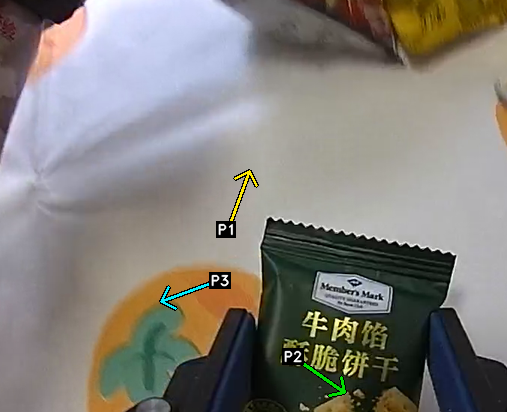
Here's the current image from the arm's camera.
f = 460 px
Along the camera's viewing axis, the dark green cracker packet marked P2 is 4.1 in out.
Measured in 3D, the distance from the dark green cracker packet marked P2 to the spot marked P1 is 4.5 in.
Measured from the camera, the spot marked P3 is 7.3 in away.
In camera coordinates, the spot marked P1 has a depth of 7.8 in.
